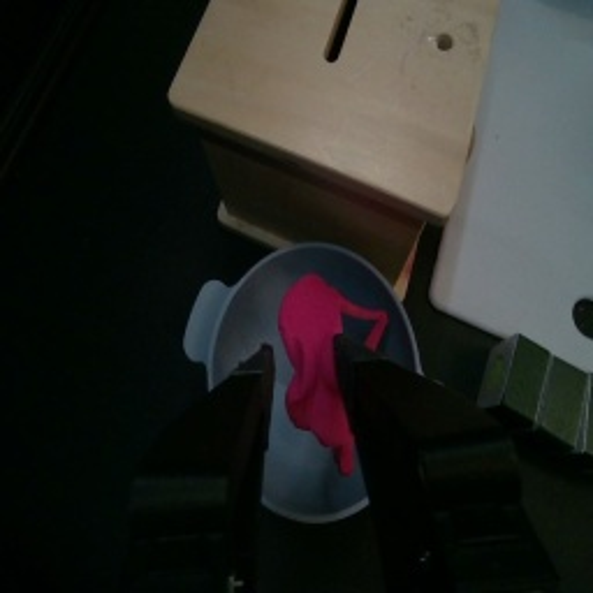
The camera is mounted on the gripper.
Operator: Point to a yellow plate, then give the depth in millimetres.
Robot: I don't see any yellow plate in this image.
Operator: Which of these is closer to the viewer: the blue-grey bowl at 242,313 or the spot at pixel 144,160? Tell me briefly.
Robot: The blue-grey bowl at 242,313, it seems.
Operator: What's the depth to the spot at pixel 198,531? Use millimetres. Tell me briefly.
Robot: Somewhere near 70 mm.
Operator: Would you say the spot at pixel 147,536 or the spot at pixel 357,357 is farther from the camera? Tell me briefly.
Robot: The spot at pixel 357,357 is further.
